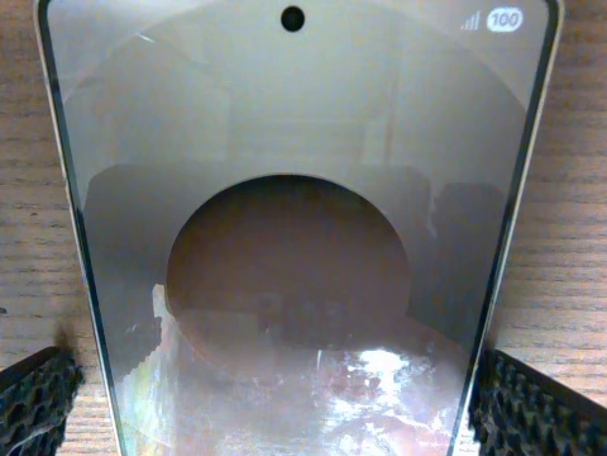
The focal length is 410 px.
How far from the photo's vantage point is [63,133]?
2.53 inches

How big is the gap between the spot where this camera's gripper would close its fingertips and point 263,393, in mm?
8

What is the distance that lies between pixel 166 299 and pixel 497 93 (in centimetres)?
6.7

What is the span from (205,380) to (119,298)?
0.083ft

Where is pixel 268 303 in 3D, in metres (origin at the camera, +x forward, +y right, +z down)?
(0.079, -0.007, 0.014)

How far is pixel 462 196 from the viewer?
73 millimetres

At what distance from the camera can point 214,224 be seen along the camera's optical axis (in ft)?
0.235

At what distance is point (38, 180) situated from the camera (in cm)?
7.5

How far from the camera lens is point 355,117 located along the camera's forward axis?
0.066 metres

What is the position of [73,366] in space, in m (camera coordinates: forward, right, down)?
(0.090, -0.052, 0.032)

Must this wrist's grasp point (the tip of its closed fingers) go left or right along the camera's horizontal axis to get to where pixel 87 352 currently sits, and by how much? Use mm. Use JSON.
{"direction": "left", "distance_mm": 41}

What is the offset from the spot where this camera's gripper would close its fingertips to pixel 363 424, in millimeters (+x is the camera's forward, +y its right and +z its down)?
(-3, 21, 10)

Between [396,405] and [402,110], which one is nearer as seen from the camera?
[402,110]

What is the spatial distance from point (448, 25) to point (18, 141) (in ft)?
0.248

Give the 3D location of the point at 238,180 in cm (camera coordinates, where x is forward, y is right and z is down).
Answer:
(6.8, -1.1, -0.8)

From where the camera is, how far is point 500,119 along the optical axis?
68 mm

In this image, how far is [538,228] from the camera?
84mm

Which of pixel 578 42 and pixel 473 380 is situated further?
pixel 473 380

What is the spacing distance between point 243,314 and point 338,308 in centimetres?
1.8

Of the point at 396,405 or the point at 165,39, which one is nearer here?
the point at 165,39

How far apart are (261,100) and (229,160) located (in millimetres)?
11

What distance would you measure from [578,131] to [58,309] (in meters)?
0.109

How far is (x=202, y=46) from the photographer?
60 mm

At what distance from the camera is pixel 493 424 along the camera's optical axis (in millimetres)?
87
